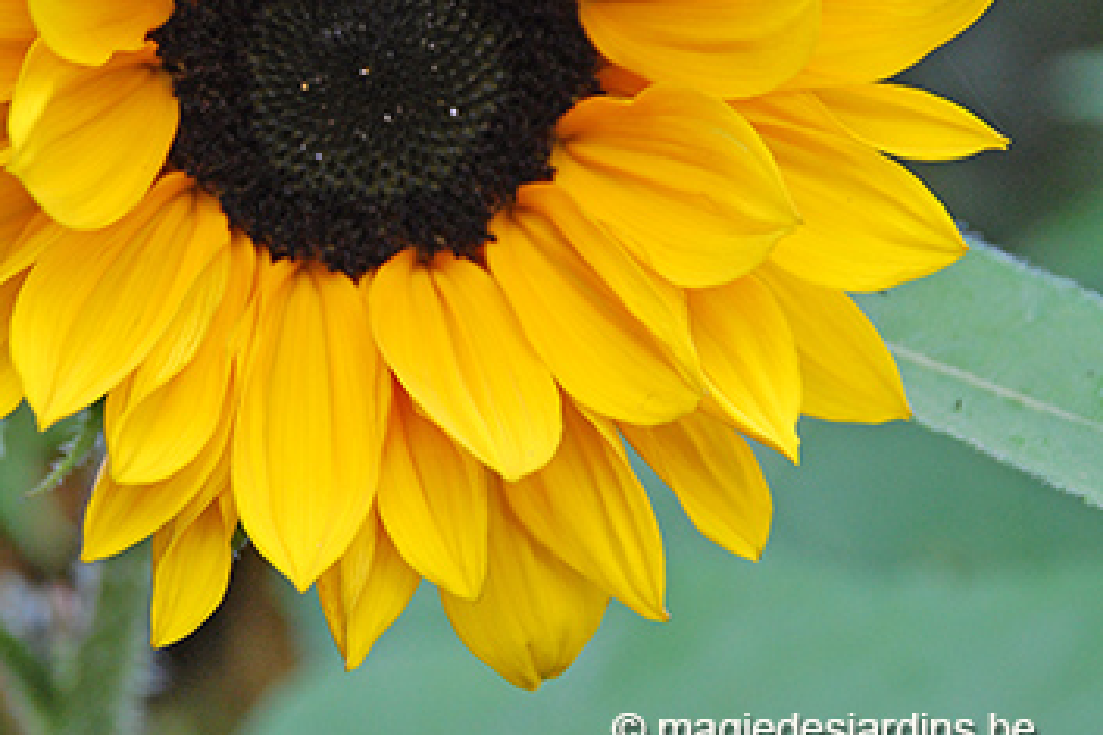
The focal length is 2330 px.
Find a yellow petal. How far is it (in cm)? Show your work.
Pixel: (307, 420)
Edge pixels: (301, 586), (314, 264)
Size in the image = √((314 − 301)² + (586 − 264)²) = 322 px
Physical size ≈ 3.8 cm
Distance from the camera = focal length × physical size / size in the image = 2330 × 3.8 / 322 = 27.5 cm
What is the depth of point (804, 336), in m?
0.271
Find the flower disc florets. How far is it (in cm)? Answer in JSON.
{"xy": [370, 54], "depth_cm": 29.7}
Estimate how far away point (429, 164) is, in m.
0.297
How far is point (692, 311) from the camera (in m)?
0.272
